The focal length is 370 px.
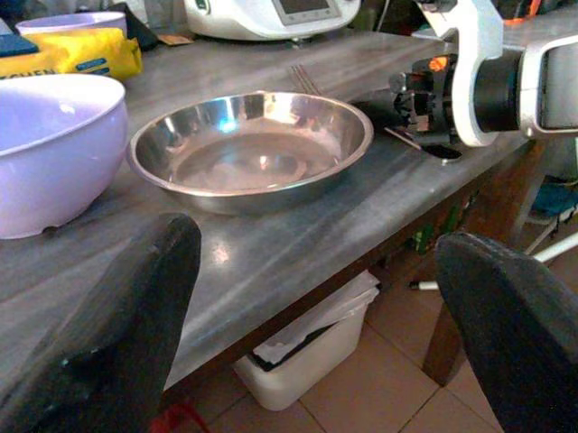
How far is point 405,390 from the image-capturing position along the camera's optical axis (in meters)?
0.863

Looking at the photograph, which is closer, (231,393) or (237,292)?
(237,292)

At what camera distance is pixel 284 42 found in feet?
1.997

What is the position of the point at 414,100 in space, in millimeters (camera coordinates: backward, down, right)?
(-253, -81, 85)

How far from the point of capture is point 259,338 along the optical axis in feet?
0.599

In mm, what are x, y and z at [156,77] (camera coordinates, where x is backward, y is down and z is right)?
(-486, -188, -182)

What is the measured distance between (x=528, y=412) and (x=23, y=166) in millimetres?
202

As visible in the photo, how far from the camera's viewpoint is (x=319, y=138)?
0.284 metres

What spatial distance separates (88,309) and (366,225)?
171mm

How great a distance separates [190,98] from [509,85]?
31.5 centimetres

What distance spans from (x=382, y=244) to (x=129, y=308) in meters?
0.180

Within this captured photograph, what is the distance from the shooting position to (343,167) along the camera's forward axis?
20.4 centimetres

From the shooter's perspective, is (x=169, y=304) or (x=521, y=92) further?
(x=521, y=92)

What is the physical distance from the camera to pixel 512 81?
20.9 cm

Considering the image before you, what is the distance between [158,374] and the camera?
0.246 ft

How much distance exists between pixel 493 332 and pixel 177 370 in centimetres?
12.7

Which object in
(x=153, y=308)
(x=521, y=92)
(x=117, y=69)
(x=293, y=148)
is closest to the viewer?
(x=153, y=308)

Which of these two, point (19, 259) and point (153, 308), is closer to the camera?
point (153, 308)

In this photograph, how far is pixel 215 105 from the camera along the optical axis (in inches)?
11.67

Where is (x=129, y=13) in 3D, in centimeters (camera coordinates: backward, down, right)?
(-60.3, -33.9, -27.2)

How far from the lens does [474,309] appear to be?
0.083 metres

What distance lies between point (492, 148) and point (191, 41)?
56.4cm

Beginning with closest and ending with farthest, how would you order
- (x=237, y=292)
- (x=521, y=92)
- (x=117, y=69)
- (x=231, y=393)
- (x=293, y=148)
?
(x=237, y=292) < (x=521, y=92) < (x=293, y=148) < (x=117, y=69) < (x=231, y=393)
